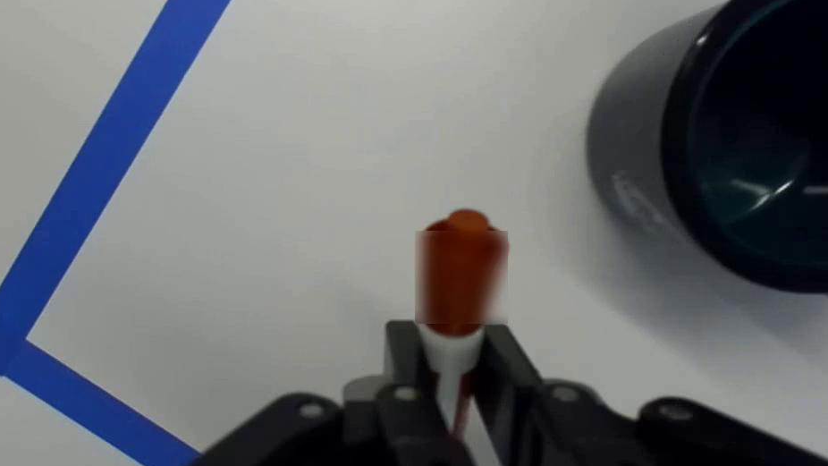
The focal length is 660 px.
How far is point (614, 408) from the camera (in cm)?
30.7
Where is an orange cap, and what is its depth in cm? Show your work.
Location: (461, 241)
Edges: (459, 334), (465, 209)
Apparent size = sqrt((465 - 459)^2 + (334 - 209)^2) = 125 px
Physical size: about 3.0 cm
Depth = focal length * physical size / apparent size = 660 * 3.0 / 125 = 15.8 cm
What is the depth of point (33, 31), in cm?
29.5
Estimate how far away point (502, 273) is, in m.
0.30
